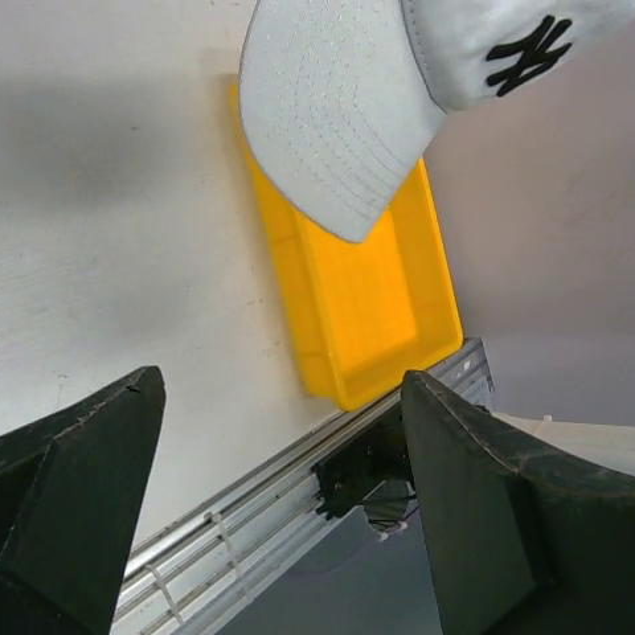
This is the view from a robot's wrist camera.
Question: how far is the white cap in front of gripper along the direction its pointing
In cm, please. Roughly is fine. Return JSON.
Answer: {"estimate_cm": 14}

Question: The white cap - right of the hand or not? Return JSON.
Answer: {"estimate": true}

